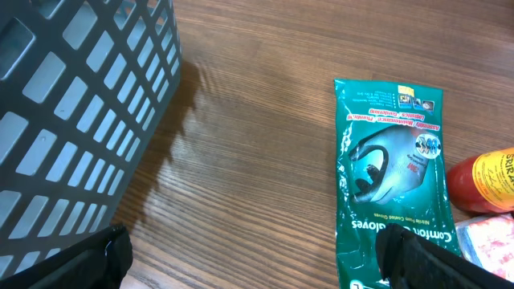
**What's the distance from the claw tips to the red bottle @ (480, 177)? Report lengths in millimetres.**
282 millimetres.

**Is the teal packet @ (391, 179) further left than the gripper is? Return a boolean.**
False

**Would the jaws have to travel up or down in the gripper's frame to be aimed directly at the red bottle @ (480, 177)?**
Down.

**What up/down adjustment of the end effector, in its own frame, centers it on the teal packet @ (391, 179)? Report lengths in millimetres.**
93 millimetres down.

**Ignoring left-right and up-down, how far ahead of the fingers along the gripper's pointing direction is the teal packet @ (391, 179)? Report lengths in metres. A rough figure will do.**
0.18 metres.

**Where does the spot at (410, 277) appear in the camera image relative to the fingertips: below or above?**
Below.

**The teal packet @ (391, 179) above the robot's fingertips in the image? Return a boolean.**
True.

